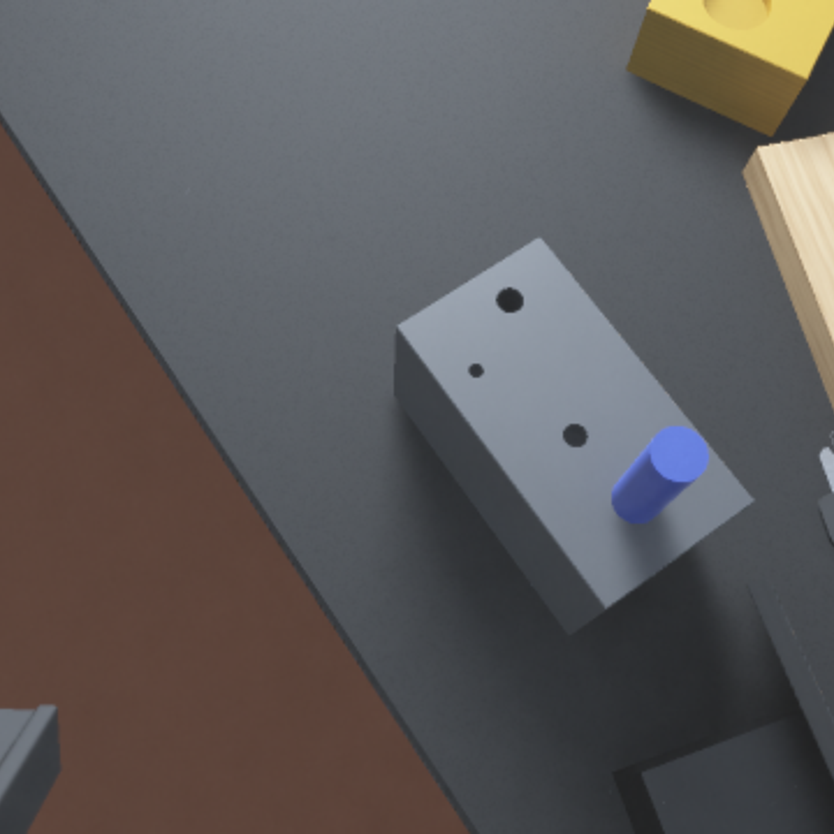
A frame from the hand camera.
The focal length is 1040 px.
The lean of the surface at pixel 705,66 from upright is 0°.
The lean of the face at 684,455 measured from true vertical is 90°.
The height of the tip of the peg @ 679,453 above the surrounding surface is 5.6 centimeters.
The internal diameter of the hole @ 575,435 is 0.9 centimeters.
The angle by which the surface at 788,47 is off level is 0°.
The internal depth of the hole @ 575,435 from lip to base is 0.9 centimeters.
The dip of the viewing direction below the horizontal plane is 71°.
